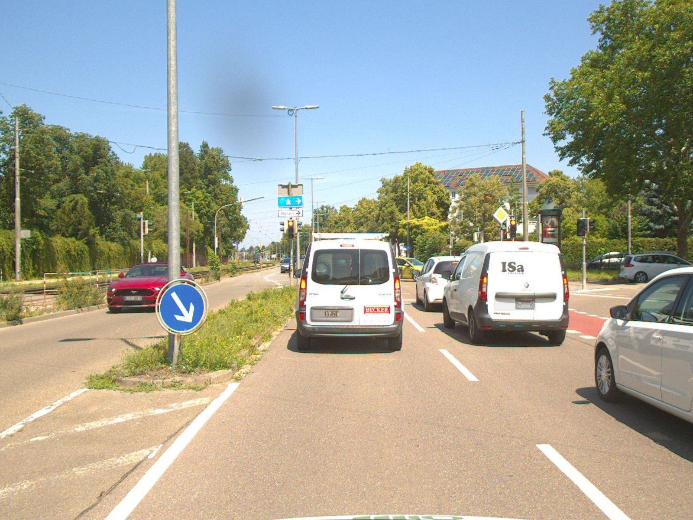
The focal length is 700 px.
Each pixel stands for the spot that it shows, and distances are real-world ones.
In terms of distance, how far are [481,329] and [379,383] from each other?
4.36 meters

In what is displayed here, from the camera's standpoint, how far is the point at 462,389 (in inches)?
317

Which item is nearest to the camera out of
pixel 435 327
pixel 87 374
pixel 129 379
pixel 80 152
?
pixel 129 379

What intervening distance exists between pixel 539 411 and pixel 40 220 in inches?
2310

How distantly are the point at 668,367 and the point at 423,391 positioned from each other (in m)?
2.77

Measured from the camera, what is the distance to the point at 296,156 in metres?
35.3

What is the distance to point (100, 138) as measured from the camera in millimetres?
76228

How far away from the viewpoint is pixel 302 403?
738cm

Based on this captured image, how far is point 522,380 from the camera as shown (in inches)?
343

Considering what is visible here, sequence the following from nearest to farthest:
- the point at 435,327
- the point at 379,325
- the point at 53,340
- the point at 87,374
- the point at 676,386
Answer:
the point at 676,386, the point at 87,374, the point at 379,325, the point at 53,340, the point at 435,327

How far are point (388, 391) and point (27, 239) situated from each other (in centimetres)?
4763

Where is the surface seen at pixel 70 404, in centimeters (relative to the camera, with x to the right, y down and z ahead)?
(-290, 144, 748)

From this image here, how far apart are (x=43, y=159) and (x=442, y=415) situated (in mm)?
48370

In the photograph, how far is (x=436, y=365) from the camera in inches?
392

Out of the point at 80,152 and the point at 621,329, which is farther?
the point at 80,152

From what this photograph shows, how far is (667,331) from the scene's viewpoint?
618 cm

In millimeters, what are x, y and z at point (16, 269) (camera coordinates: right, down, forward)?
(-22602, 647, 48748)

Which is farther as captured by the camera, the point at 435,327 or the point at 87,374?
the point at 435,327

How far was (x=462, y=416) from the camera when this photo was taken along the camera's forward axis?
6.79 metres

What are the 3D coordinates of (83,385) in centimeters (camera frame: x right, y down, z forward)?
(-314, 142, 849)

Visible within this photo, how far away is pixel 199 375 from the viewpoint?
337 inches

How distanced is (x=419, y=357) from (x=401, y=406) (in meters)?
3.62

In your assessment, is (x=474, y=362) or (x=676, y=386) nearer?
(x=676, y=386)
